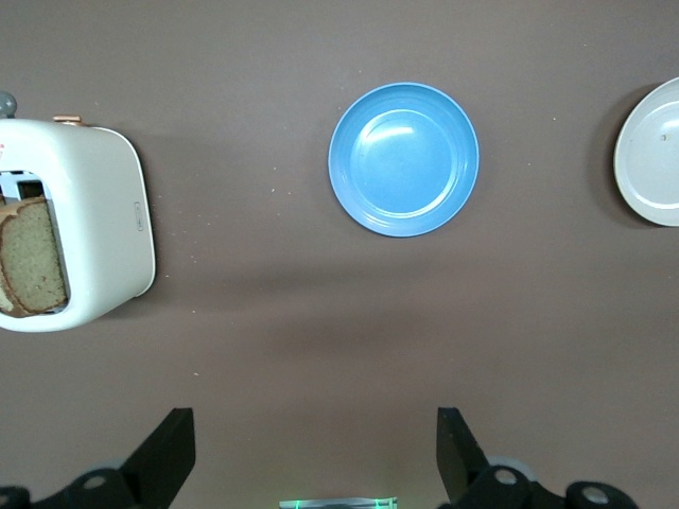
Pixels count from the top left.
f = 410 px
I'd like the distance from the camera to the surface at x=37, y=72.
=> It's roughly 0.536 meters from the lens.
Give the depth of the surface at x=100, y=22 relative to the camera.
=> Roughly 0.525 meters.
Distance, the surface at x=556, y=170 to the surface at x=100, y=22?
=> ~0.639 meters
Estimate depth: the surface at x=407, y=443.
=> The camera is 0.659 meters from the surface at x=407, y=443.
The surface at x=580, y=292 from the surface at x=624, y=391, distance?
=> It's about 0.187 meters.
